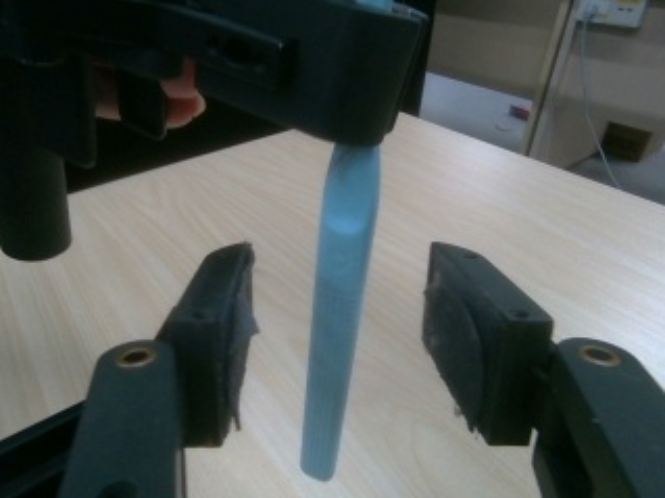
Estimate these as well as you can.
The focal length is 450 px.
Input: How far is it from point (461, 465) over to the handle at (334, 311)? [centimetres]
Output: 17.1
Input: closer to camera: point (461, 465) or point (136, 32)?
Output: point (136, 32)
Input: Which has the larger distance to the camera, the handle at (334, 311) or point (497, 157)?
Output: point (497, 157)
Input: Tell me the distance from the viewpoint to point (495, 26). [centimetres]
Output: 160.8
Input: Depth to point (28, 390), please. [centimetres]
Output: 23.6
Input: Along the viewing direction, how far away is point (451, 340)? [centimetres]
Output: 8.8
